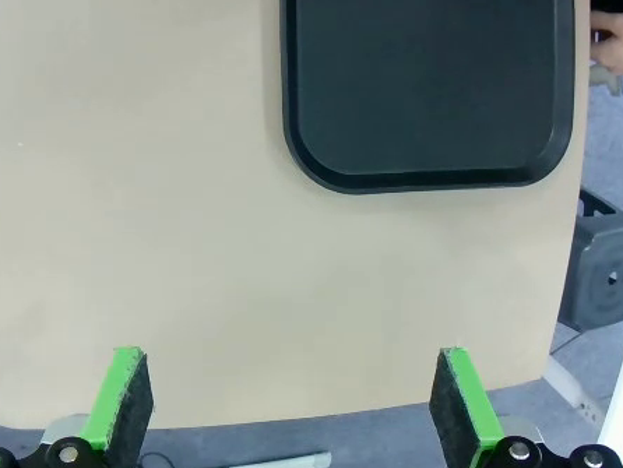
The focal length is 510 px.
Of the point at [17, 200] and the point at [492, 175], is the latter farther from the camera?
yes
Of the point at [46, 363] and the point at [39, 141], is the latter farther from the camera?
no
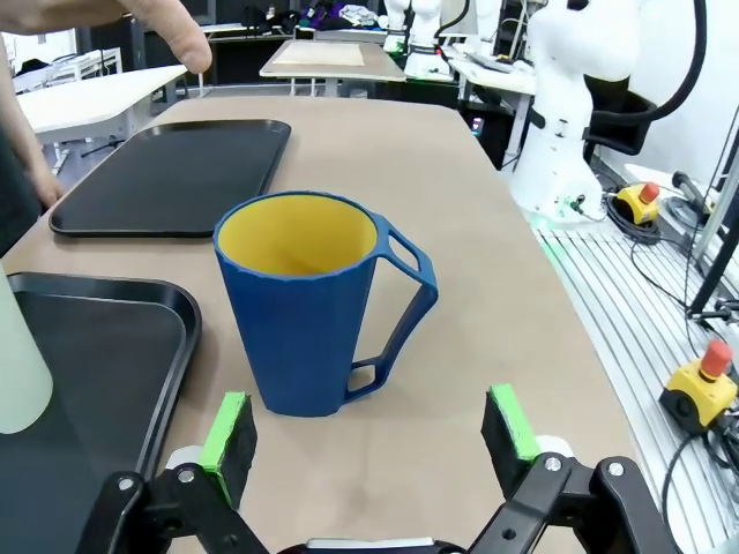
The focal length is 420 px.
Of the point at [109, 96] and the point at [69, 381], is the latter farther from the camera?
no
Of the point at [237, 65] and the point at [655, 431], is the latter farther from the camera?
no
